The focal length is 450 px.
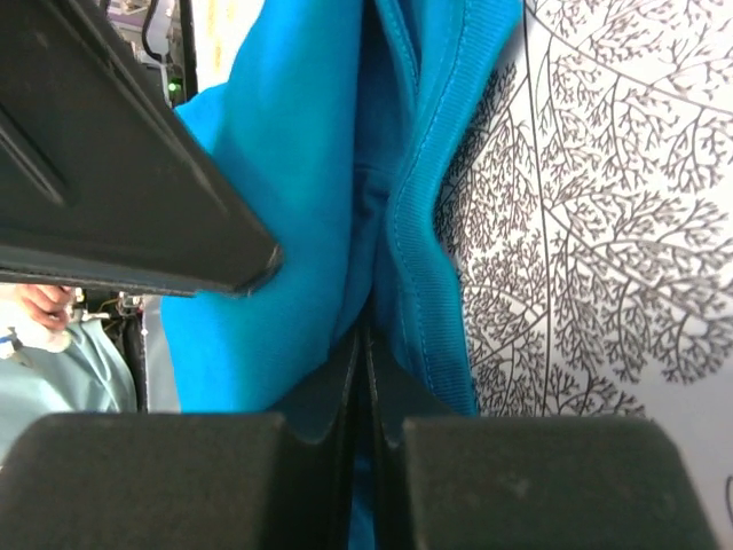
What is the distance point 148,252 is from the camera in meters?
0.077

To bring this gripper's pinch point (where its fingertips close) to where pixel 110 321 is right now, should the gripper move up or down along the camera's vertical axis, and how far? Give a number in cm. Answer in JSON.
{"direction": "down", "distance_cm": 6.7}

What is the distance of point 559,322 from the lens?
0.093 metres

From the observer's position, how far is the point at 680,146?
0.240 ft

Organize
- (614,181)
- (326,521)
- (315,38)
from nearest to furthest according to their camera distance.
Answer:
1. (326,521)
2. (614,181)
3. (315,38)

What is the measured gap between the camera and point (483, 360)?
0.112m

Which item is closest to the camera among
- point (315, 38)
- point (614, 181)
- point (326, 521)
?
point (326, 521)

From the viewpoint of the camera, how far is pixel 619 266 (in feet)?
0.271

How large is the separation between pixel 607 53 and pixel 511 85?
0.022m

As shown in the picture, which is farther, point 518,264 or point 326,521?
point 518,264

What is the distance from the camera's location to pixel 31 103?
0.249 ft

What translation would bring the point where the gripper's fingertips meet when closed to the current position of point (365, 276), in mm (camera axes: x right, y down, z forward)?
(1, -20, -23)

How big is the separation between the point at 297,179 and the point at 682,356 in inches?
3.39

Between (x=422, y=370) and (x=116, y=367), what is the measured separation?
3.194 feet

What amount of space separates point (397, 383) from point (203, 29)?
361 millimetres

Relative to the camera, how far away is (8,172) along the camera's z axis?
0.073 metres

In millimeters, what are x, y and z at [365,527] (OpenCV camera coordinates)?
(0, 67, 121)

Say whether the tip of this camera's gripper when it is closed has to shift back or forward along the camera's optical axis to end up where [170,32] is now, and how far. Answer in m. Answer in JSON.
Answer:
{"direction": "forward", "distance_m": 0.301}

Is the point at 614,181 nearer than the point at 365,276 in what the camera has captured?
Yes

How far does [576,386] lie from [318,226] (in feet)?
0.222

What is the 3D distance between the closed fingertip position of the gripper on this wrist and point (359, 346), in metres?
0.022

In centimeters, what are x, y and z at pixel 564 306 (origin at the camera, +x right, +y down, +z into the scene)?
(4.1, 0.5, 9.2)

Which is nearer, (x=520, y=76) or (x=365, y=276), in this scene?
(x=520, y=76)

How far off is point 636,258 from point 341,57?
79 millimetres

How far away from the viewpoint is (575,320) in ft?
0.296

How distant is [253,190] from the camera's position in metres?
0.110

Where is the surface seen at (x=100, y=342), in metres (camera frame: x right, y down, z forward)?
(-0.555, 0.129, 0.928)
